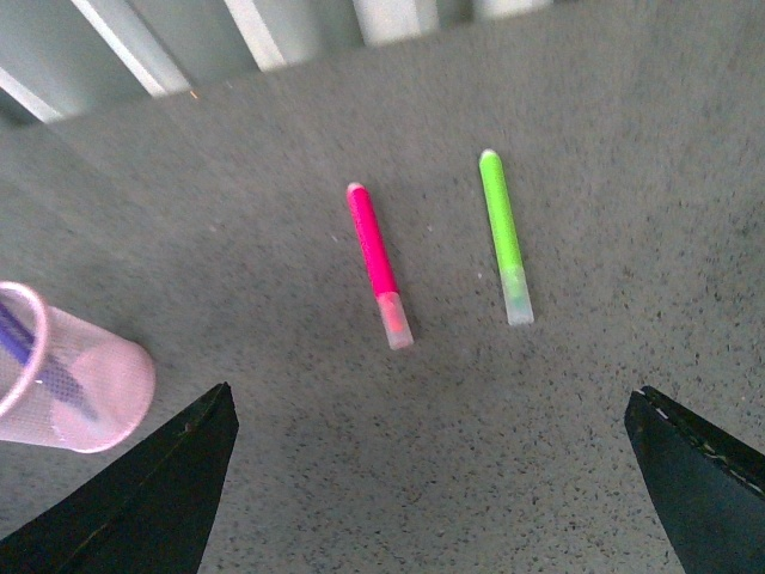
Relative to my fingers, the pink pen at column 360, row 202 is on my left.
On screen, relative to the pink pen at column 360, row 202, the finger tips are lower.
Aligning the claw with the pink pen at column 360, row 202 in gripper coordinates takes 0.03 m left and 0.05 m down.
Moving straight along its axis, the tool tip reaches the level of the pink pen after 0.26 m.
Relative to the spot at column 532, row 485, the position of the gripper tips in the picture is higher.
